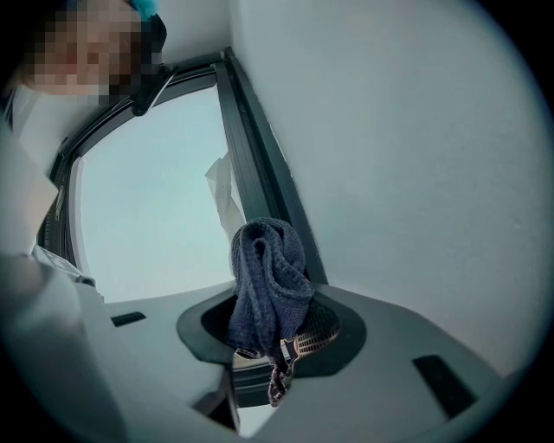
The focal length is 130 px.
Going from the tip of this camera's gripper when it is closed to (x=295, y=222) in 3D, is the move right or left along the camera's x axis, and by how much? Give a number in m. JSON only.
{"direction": "right", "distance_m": 0.025}

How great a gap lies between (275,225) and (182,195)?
32.2cm

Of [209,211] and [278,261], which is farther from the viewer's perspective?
[209,211]

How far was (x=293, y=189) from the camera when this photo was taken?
135 millimetres

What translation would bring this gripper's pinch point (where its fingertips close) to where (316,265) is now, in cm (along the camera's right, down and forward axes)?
(4.6, -0.6, 1.7)

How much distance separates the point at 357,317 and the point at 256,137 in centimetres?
21.4

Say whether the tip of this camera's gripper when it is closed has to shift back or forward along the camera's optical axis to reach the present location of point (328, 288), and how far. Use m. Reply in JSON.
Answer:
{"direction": "back", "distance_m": 0.027}

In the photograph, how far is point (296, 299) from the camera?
0.232 feet

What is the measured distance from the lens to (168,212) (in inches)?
11.27

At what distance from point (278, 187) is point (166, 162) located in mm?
368

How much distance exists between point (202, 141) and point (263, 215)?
331mm

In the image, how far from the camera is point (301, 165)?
0.126 meters

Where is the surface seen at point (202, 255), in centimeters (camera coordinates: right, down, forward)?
(-18.6, 9.3, 29.7)

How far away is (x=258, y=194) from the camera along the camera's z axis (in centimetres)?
15.9

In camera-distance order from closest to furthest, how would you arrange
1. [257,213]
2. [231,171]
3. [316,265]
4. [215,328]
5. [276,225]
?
1. [215,328]
2. [276,225]
3. [316,265]
4. [257,213]
5. [231,171]

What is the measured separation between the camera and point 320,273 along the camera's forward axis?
0.123 metres

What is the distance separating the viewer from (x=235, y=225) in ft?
0.860

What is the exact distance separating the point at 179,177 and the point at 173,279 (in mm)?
275

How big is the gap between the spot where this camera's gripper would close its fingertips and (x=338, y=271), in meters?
0.063

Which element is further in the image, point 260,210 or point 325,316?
point 260,210

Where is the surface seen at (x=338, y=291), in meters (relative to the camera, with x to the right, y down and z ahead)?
(0.040, 0.048, 0.076)

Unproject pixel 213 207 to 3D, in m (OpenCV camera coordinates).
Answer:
(-0.158, -0.028, 0.306)

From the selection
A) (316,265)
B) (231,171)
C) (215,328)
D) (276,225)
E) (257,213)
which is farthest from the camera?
(231,171)

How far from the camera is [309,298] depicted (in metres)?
0.071

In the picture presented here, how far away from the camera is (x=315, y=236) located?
0.124 meters

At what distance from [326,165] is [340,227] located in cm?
5.3

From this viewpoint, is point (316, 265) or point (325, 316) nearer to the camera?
point (325, 316)
